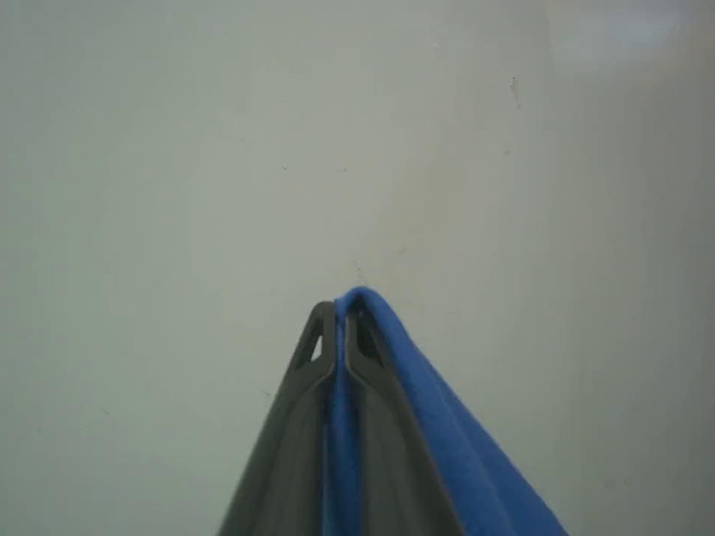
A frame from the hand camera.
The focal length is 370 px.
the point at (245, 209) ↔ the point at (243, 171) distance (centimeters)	4.1
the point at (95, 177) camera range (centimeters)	35.5
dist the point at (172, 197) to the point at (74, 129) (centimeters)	10.9
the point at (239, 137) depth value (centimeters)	39.2
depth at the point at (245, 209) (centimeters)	39.9
